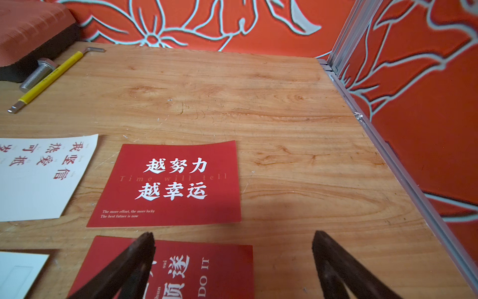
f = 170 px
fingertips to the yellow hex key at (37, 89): 14 inches
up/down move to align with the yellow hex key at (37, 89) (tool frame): 2 inches up
